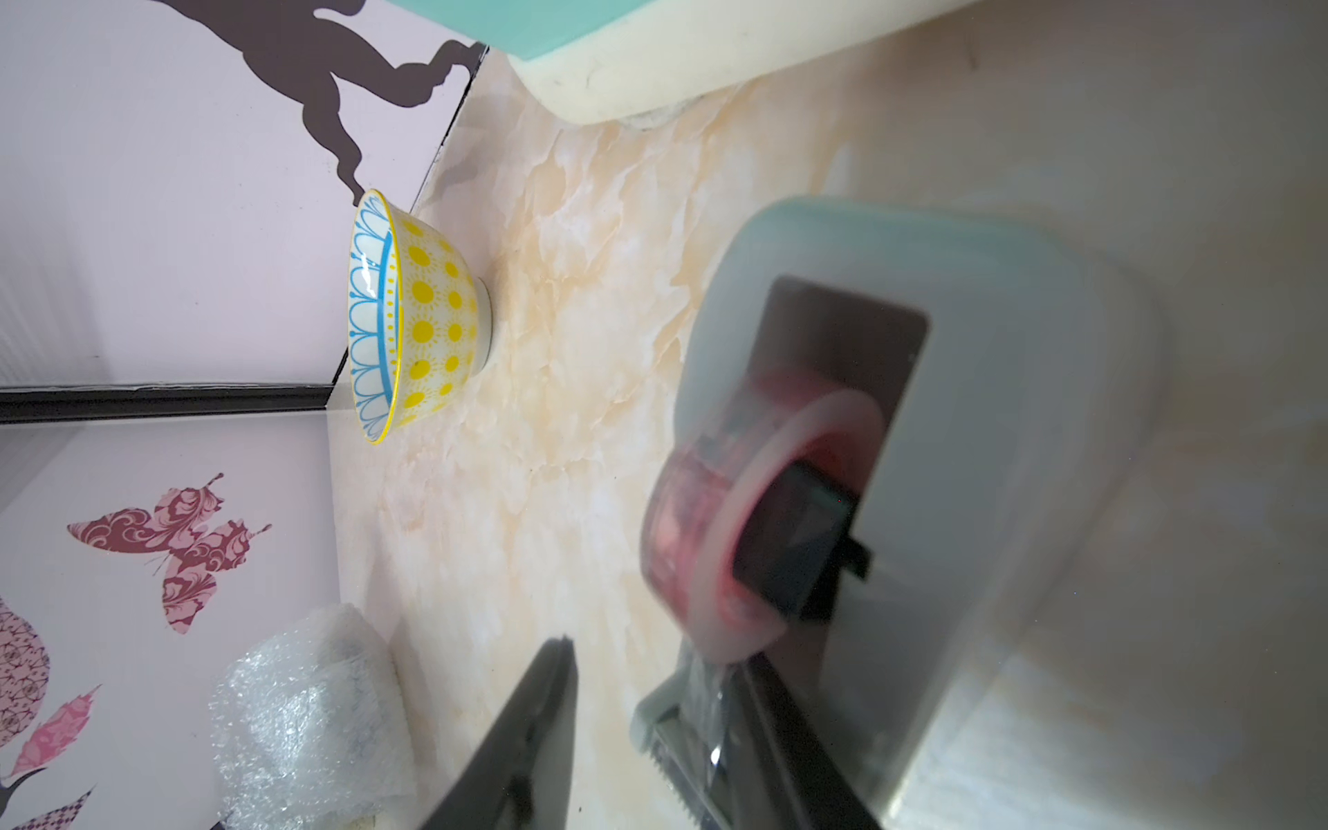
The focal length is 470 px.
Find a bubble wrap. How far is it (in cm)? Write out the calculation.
Position in the image: (311, 739)
Opposite edges: (214, 741), (403, 705)
Apparent size = √((403 - 214)² + (741 - 705)²) = 192 px
Real size ≈ 15.3 cm
Depth = focal length × real size / apparent size = 470 × 15.3 / 192 = 37.5 cm
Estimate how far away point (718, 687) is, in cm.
9.2
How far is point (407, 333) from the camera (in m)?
0.202
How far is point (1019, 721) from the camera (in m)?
0.088
